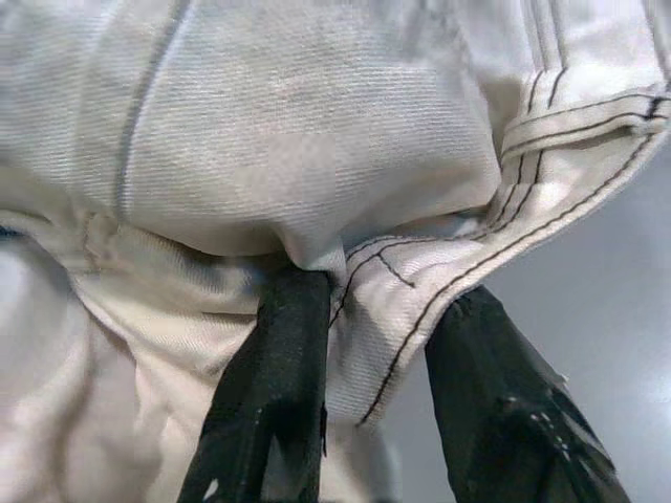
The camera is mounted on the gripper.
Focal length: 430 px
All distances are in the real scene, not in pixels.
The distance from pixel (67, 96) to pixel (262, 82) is 3.1 centimetres.
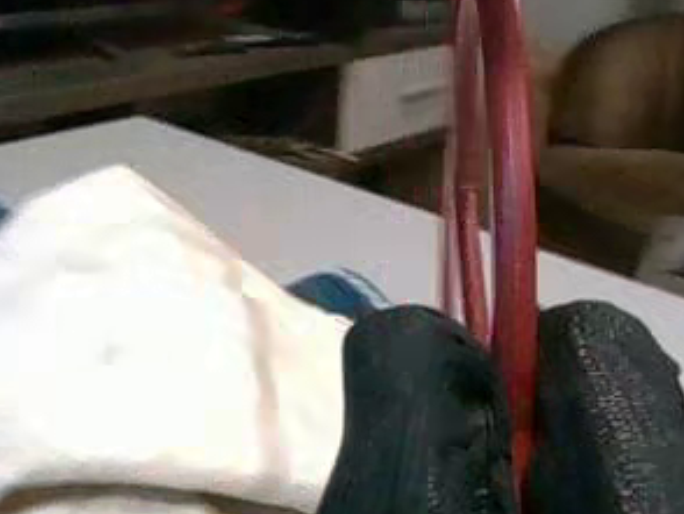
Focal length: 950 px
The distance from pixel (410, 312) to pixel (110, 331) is 20.2 centimetres.
